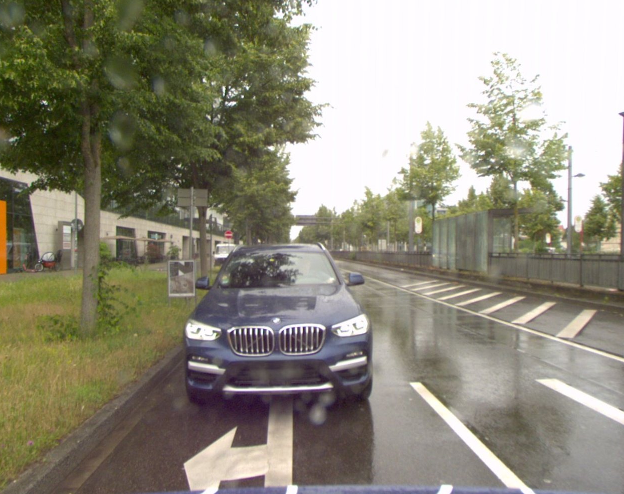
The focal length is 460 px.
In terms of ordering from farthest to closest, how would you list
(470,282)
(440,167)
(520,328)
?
(440,167), (470,282), (520,328)

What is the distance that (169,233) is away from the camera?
6069 centimetres

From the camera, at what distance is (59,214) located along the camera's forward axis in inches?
1236

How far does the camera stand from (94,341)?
6.62 meters

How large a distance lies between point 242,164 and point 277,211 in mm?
20000

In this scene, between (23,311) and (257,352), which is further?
(23,311)

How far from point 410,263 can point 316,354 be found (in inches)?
1094

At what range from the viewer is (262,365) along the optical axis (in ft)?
12.4

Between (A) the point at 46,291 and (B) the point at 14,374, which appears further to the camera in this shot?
(A) the point at 46,291

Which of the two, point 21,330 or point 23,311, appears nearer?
point 21,330

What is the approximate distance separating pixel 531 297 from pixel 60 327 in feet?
42.0

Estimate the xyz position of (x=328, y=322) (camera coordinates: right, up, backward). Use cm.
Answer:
(14, -70, -423)

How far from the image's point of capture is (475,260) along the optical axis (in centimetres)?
2030

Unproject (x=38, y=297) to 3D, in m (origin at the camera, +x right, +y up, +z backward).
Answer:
(-7.70, -1.42, -12.46)

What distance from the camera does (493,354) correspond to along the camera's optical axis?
7250 millimetres

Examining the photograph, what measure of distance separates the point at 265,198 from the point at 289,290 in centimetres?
2784

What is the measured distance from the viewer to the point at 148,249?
169 ft

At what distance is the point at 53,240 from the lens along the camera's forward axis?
3045cm

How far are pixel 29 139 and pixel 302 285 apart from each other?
4.84 meters

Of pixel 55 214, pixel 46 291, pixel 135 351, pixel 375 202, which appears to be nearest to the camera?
pixel 135 351

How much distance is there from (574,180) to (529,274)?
836 inches

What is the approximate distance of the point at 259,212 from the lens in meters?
34.5

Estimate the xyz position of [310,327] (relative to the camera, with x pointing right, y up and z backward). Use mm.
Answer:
(-26, -744, -4187)
